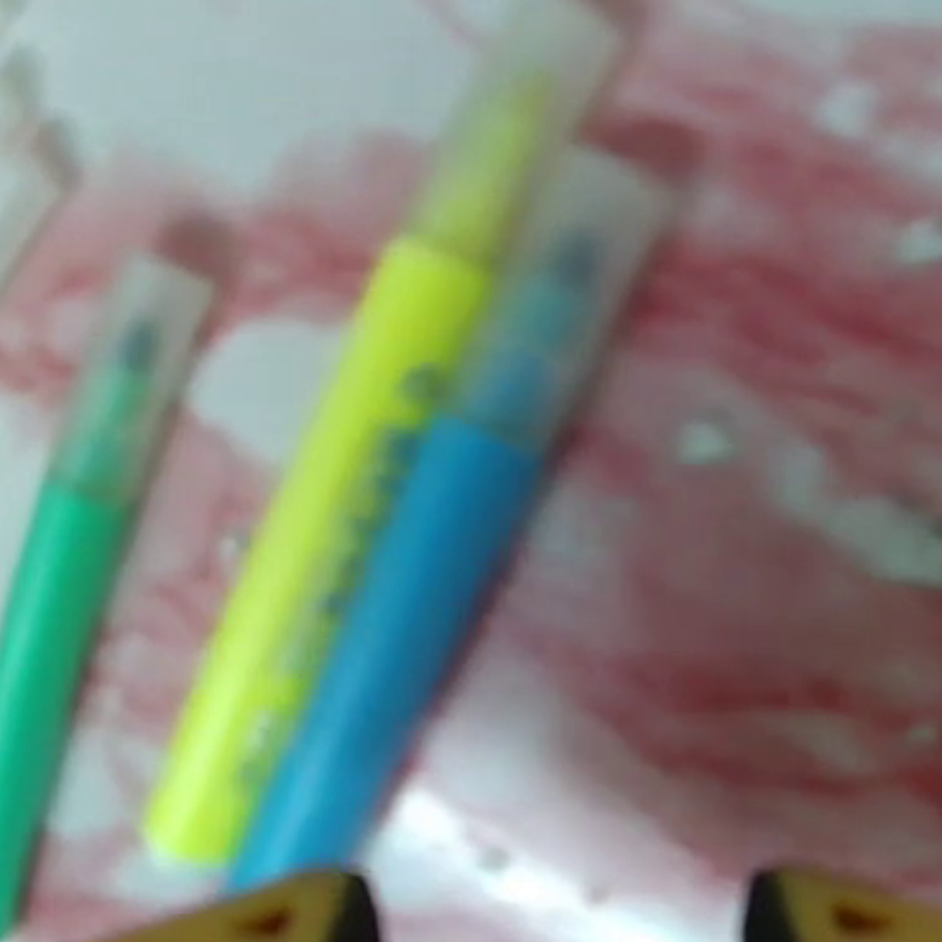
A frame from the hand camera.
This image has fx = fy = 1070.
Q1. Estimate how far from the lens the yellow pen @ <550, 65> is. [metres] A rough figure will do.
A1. 0.13 m.

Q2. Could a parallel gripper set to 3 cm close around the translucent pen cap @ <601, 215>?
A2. Yes.

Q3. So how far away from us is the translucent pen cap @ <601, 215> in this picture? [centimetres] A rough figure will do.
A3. 13 cm.

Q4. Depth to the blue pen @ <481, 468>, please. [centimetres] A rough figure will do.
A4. 13 cm.

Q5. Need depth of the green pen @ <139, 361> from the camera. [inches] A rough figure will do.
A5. 6 in.

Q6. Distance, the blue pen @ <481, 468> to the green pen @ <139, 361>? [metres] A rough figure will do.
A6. 0.06 m.

